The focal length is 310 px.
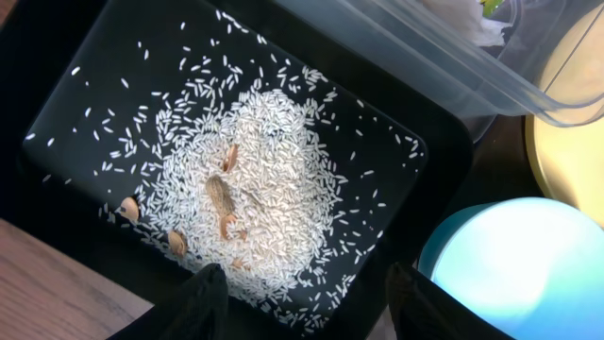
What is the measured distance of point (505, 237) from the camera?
216mm

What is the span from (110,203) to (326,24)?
0.18m

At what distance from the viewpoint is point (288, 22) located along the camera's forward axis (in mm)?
184

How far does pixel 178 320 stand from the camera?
2.60 inches

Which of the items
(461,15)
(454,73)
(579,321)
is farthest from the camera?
(579,321)

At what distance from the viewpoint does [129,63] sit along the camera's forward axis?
0.683ft

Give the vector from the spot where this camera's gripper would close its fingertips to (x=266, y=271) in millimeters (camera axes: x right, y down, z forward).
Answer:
(-25, 37, 119)

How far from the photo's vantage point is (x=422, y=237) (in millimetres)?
184

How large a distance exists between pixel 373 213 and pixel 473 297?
0.315ft

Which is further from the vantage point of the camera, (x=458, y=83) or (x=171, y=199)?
(x=171, y=199)

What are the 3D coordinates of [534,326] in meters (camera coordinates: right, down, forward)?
(0.166, 0.112, 0.218)

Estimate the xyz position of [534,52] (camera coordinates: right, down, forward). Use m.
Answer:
(0.164, -0.084, 0.215)

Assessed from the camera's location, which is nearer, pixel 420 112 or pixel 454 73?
pixel 454 73

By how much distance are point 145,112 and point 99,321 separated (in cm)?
15.2

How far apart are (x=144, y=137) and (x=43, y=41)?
0.262 ft

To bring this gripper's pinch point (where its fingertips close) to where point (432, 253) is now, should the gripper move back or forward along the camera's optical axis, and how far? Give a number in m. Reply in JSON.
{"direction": "forward", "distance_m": 0.087}

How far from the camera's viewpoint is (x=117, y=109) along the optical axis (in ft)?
0.69

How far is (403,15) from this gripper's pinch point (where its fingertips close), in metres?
0.11

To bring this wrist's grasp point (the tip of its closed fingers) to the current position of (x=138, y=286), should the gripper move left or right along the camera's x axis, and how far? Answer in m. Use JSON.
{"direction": "left", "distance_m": 0.097}

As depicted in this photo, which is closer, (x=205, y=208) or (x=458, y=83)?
(x=458, y=83)

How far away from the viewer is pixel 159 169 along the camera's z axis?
0.21m

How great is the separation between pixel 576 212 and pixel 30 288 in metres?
0.36

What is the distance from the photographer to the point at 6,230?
0.21m

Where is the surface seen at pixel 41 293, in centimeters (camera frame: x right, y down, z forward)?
(-18.5, 8.6, 21.3)

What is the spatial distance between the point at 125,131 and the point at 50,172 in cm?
5.9

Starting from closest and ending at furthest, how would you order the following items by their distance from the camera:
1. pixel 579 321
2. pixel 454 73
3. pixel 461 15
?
pixel 454 73
pixel 461 15
pixel 579 321

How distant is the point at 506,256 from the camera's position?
219mm
